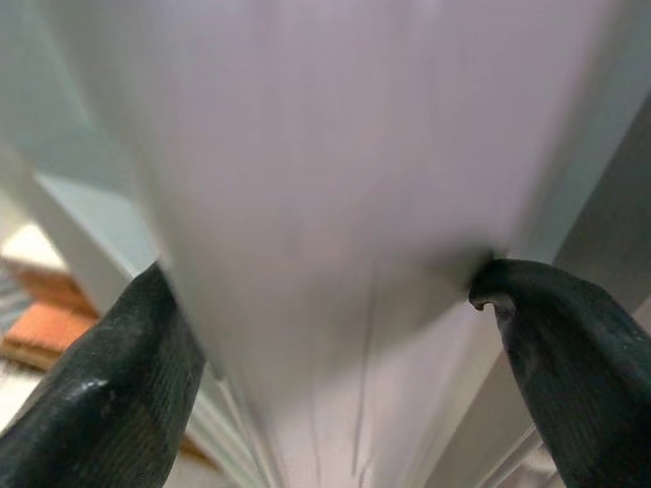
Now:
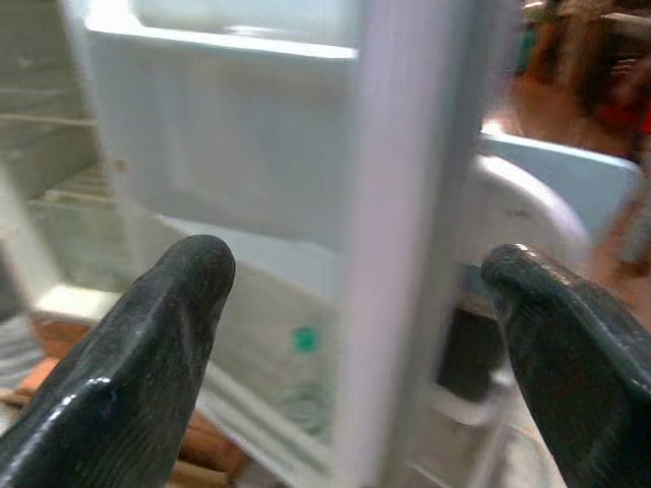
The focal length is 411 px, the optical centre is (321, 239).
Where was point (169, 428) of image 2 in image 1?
on the gripper
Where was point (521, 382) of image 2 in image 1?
on the gripper
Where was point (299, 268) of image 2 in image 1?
hidden
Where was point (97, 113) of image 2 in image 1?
out of view
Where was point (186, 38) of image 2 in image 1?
out of view
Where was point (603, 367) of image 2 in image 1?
on the gripper
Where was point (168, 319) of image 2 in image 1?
on the gripper
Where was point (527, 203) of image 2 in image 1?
out of view
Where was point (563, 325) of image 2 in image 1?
on the gripper
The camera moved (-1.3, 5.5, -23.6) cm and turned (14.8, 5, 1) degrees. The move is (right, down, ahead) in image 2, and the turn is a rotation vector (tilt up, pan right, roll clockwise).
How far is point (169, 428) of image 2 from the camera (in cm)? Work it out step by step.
In image 1: it moves with the camera, so can't triangulate
Depth by eye ≈ 7.0 cm
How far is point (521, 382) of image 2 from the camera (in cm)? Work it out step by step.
In image 1: it moves with the camera, so can't triangulate
Depth by eye ≈ 8.8 cm
